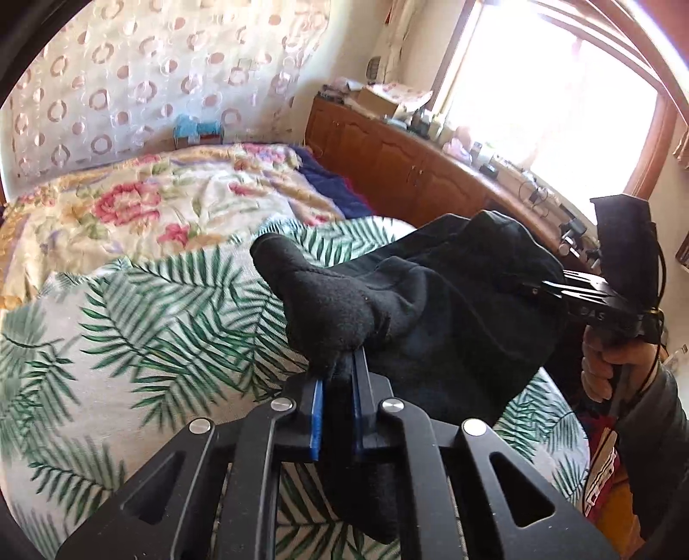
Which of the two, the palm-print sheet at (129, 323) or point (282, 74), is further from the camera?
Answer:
Point (282, 74) is further.
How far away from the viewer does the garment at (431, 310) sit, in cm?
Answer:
16.2 centimeters, roughly.
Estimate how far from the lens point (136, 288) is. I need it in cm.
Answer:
The depth is 17.5 centimeters.
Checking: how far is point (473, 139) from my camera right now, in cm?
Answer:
Roughly 119.4 centimeters.
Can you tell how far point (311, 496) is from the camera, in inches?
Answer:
4.8 inches.
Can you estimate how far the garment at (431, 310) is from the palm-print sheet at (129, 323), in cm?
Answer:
They're about 21.8 centimeters apart.
